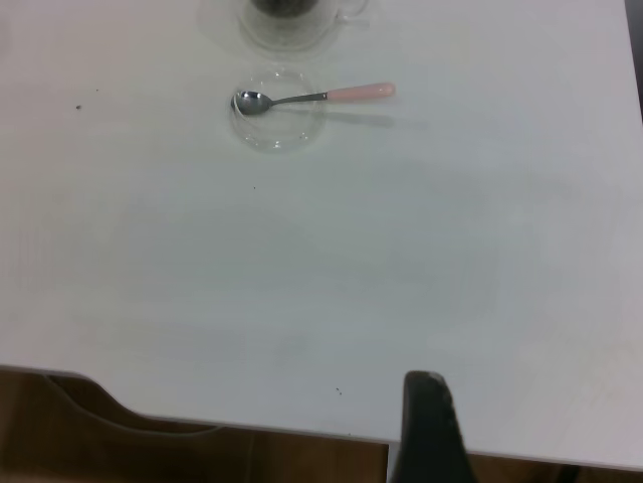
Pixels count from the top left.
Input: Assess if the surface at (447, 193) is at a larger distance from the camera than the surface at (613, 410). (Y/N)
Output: Y
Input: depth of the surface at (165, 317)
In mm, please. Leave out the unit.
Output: 486
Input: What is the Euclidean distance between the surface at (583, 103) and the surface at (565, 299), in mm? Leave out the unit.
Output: 195
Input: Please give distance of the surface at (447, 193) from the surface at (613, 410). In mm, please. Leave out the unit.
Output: 211
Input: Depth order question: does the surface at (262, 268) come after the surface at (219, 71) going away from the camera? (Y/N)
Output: N
